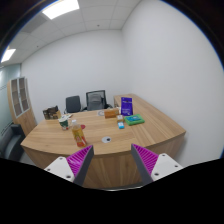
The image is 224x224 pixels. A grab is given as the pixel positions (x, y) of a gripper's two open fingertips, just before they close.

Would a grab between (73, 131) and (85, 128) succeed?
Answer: No

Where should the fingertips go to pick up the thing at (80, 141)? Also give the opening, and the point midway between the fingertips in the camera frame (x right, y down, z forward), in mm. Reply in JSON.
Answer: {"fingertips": [[69, 126], [80, 123]], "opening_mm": 72, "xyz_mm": [-231, 82, 501]}

